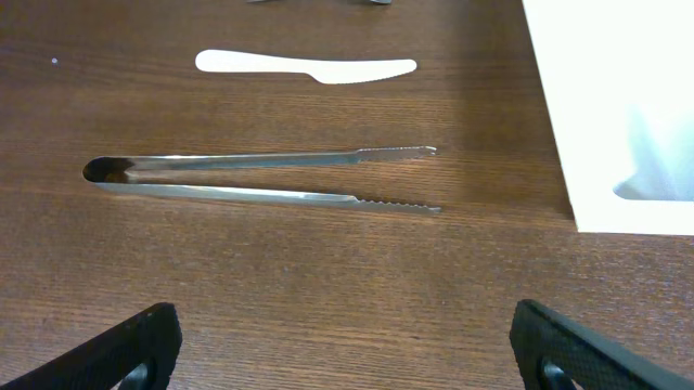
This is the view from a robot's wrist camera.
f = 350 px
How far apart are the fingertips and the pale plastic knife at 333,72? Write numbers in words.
twenty-one centimetres

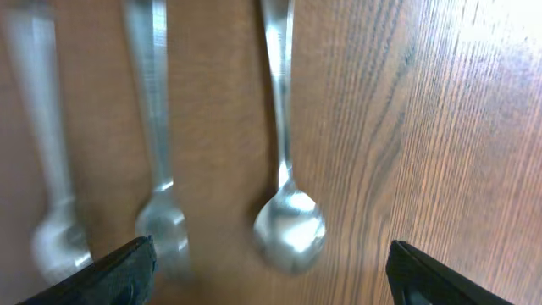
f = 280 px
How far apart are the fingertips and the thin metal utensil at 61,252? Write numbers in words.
sixteen centimetres

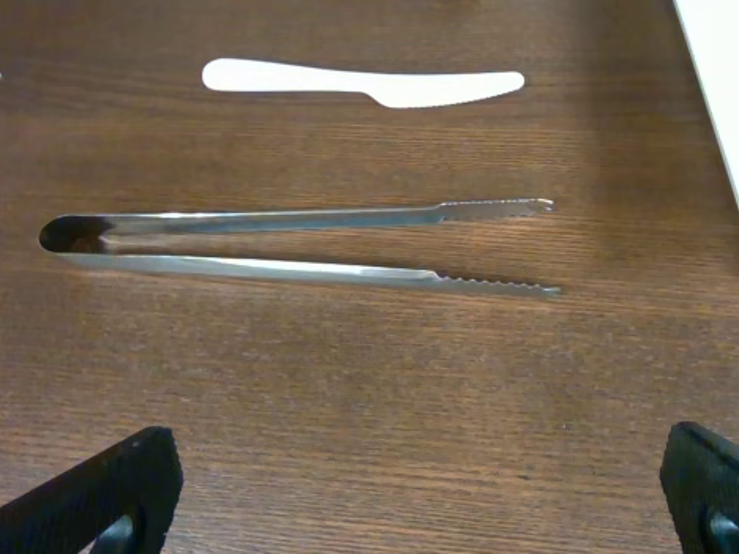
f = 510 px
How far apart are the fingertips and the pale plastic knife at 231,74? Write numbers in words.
twenty-six centimetres

